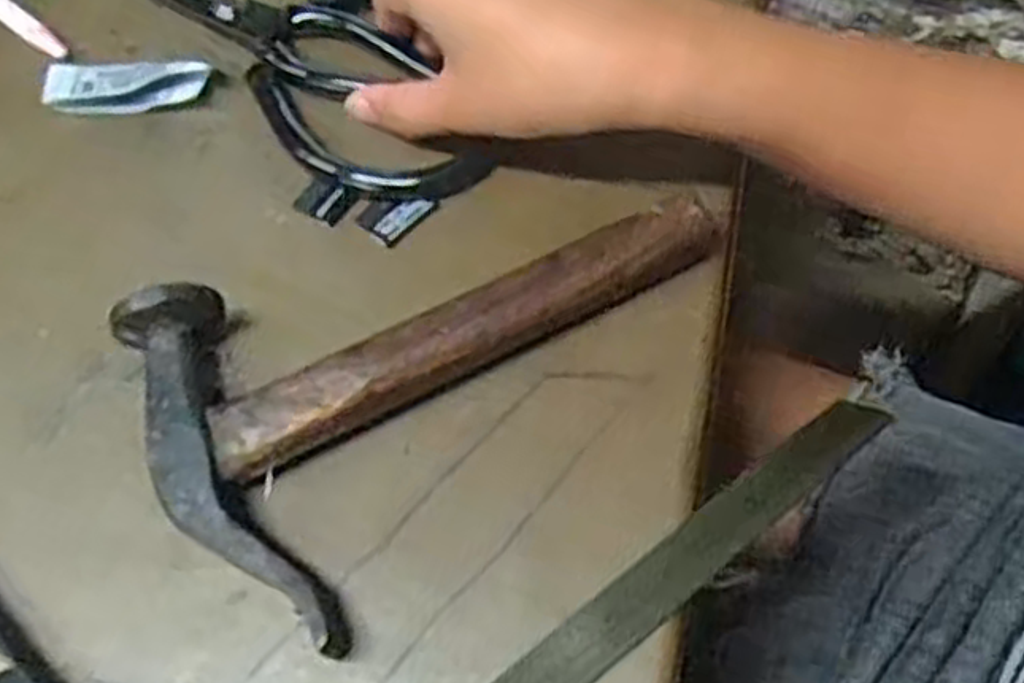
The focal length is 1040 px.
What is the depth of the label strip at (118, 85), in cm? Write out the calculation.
Edges: (41, 89), (211, 88)
Physical size ≈ 6.3 cm
Size in the image = sqrt((211 - 41)^2 + (89 - 88)^2) = 170 px
Distance = focal length * physical size / size in the image = 1040 * 6.3 / 170 = 38.5 cm
